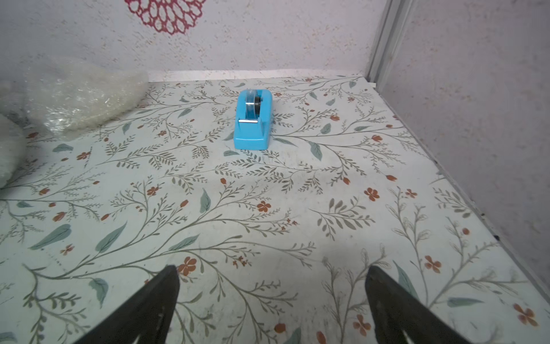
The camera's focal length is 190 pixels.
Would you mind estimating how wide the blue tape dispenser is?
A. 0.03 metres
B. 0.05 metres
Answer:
B
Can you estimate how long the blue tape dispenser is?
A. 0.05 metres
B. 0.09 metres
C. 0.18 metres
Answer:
B
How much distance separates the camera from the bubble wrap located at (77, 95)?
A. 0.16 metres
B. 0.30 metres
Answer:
B
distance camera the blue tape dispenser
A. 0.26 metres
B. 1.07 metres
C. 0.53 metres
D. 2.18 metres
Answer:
A
